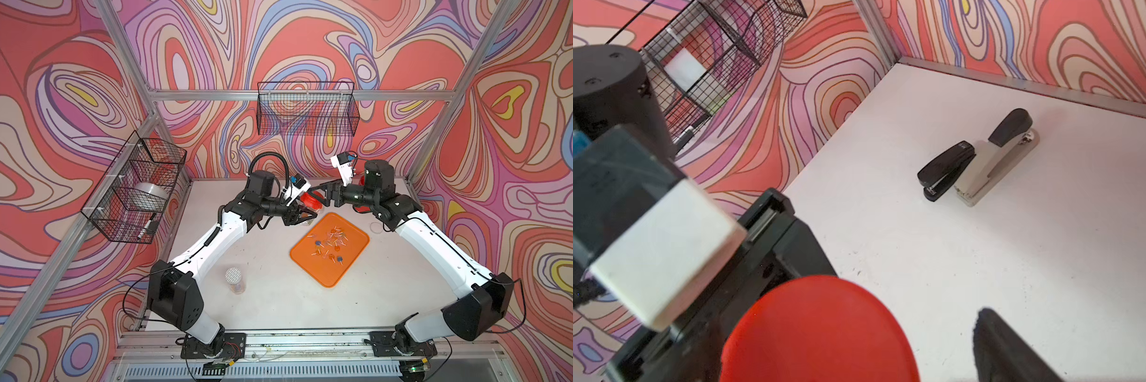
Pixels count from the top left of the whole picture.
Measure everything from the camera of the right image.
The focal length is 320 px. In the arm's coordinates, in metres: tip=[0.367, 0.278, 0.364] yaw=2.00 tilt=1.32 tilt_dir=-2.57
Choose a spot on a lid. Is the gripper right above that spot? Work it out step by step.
Lid: at (821, 354)
Going straight down, the gripper lands at: (863, 335)
Gap right in the image ≈ -0.011 m
Gap up in the image ≈ -0.006 m
Image right, in the arm's axes = (cos(yaw), sin(yaw)) = (cos(2.00), sin(2.00)) = (-0.416, 0.909)
Image up, in the arm's axes = (-sin(yaw), cos(yaw)) = (-0.909, -0.416)
Move = gap right * image right + gap up * image up = -0.011 * (-0.416, 0.909) + (-0.006) * (-0.909, -0.416) = (0.010, -0.008) m
New position = tip + move = (0.367, 0.278) + (0.010, -0.008) = (0.377, 0.270) m
Distance to move = sqrt(0.010^2 + (-0.008)^2) = 0.013 m
Lined up (within 0.02 m)? 0.013 < 0.02, so yes
